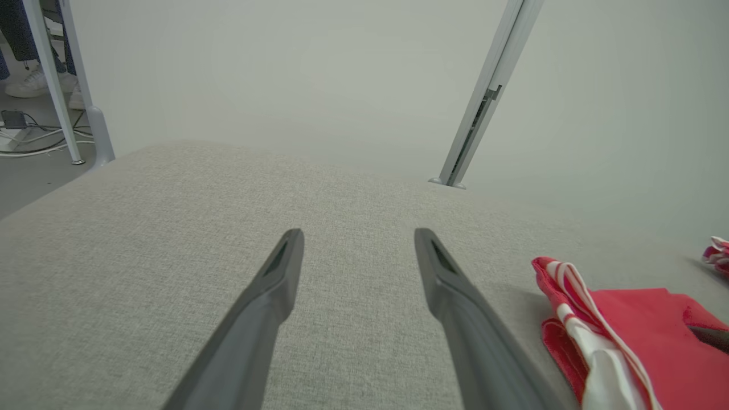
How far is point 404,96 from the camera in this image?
2.252ft

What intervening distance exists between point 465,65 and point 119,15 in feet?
2.69

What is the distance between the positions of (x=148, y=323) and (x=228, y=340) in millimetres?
154

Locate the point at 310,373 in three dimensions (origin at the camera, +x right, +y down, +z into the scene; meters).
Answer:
(-0.032, 0.093, 0.164)

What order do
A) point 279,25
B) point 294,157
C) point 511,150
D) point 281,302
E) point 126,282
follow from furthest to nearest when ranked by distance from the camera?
point 511,150
point 279,25
point 294,157
point 126,282
point 281,302

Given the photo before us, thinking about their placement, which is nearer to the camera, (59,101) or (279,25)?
(279,25)

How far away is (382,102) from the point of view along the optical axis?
2.290 ft

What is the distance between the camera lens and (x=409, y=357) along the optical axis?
0.602 ft

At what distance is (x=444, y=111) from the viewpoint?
2.303ft

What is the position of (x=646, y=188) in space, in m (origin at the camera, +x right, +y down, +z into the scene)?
(0.820, -0.085, 0.774)

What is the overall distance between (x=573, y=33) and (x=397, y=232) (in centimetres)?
67.1

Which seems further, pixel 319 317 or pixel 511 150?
pixel 511 150

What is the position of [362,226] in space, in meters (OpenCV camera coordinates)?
(-0.002, 0.009, 0.293)

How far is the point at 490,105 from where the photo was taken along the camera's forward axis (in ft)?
2.25

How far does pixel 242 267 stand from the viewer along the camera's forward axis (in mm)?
217

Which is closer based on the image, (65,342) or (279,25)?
(65,342)

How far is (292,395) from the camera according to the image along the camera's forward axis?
6.03 inches

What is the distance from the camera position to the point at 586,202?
81.1 centimetres

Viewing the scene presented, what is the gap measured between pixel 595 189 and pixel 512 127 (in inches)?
13.04

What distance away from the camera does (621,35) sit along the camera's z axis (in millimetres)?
585

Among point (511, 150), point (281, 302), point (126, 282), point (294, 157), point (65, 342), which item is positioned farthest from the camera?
point (511, 150)

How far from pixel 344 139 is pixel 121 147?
2.196 feet

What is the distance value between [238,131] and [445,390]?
2.578 ft
